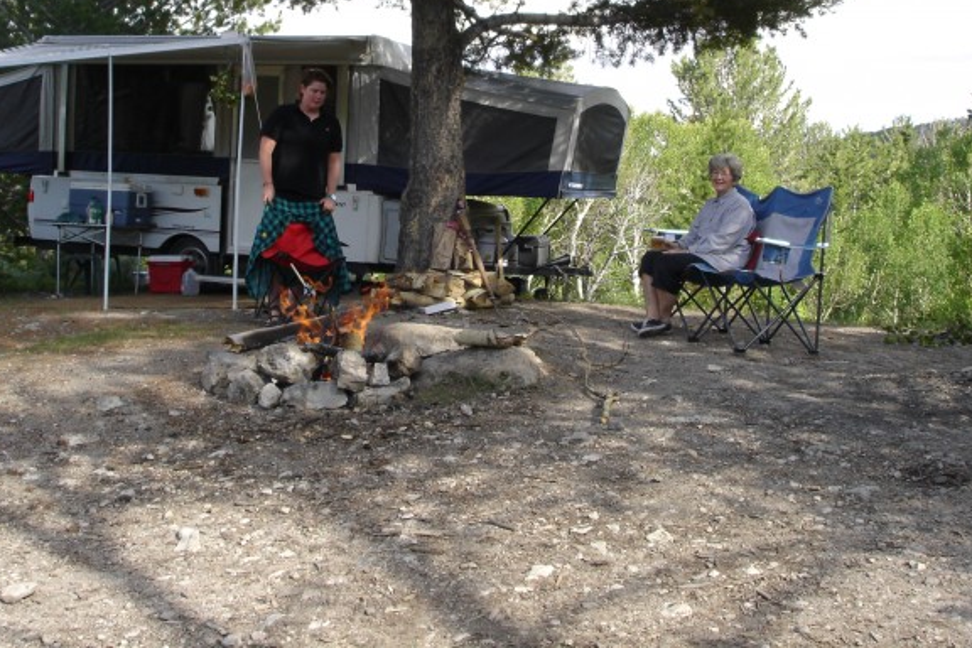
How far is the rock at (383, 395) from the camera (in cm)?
529.7
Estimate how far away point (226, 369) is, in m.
5.570
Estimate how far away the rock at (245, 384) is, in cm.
542.2
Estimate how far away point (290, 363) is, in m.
5.516
